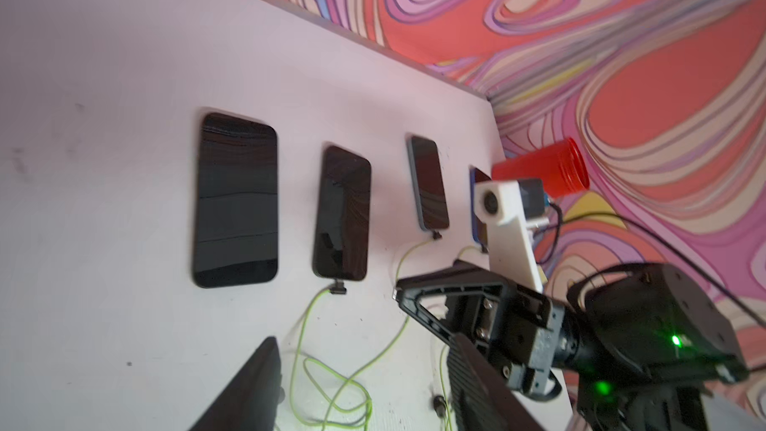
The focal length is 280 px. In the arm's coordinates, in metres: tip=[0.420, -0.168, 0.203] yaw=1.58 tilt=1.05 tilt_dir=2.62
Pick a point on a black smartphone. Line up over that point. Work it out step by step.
Black smartphone: pixel (236, 204)
Going straight down, the gripper lands at: (209, 330)
Gap right in the picture ≈ 0.003 m
Gap up in the picture ≈ 0.098 m
Picture right, in the arm's axes = (cos(yaw), sin(yaw)) = (cos(1.58), sin(1.58)) = (-0.009, 1.000)
Picture up, in the arm's axes = (-sin(yaw), cos(yaw)) = (-1.000, -0.009)
Move = gap right * picture right + gap up * picture up = 0.003 * (-0.009, 1.000) + 0.098 * (-1.000, -0.009) = (-0.098, 0.002) m
Target = tip + move = (0.420, -0.168) + (-0.098, 0.002) = (0.322, -0.166) m
Length of the move = sqrt((-0.098)^2 + 0.002^2) = 0.098 m
Lined up to begin with (within 0.02 m)? 0.098 >= 0.02, so no
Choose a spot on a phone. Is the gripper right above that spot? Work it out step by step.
Phone: pixel (424, 159)
Going straight down, the gripper lands at: (209, 330)
Gap right in the picture ≈ 0.281 m
Gap up in the picture ≈ 0.233 m
Picture right, in the arm's axes = (cos(yaw), sin(yaw)) = (cos(1.58), sin(1.58)) = (-0.009, 1.000)
Picture up, in the arm's axes = (-sin(yaw), cos(yaw)) = (-1.000, -0.009)
Move = gap right * picture right + gap up * picture up = 0.281 * (-0.009, 1.000) + 0.233 * (-1.000, -0.009) = (-0.236, 0.279) m
Target = tip + move = (0.420, -0.168) + (-0.236, 0.279) = (0.184, 0.111) m
Length of the move = sqrt((-0.236)^2 + 0.279^2) = 0.365 m
Lined up (within 0.02 m)? 0.365 >= 0.02, so no
